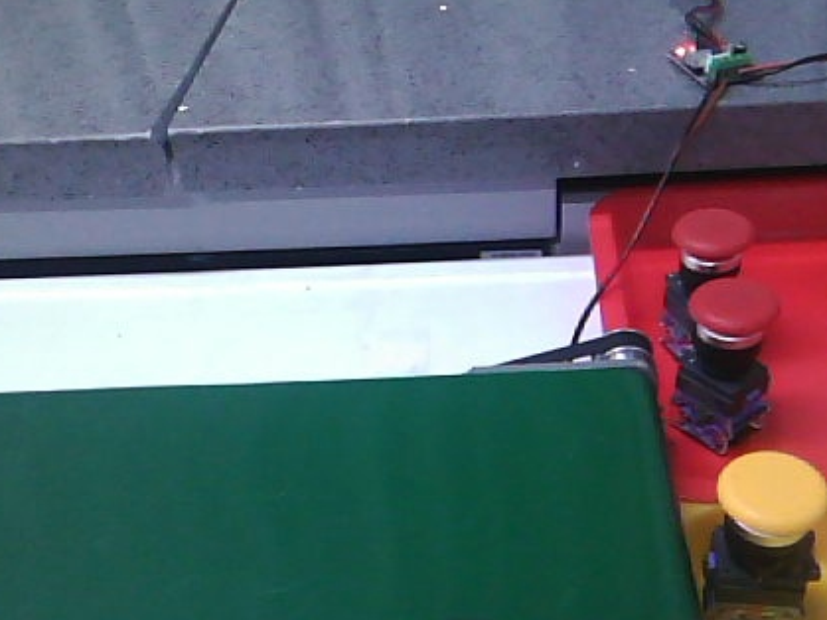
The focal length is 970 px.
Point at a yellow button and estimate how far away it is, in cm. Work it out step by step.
Position in the image: (776, 494)
Endpoints: (722, 468), (819, 517)
Size in the image = sqrt((819 - 722)^2 + (517 - 468)^2) = 109 px
Physical size: about 3.7 cm
Depth = focal length * physical size / size in the image = 970 * 3.7 / 109 = 32.9 cm
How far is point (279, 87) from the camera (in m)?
0.57
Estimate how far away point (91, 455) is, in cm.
39.3
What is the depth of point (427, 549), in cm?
34.5
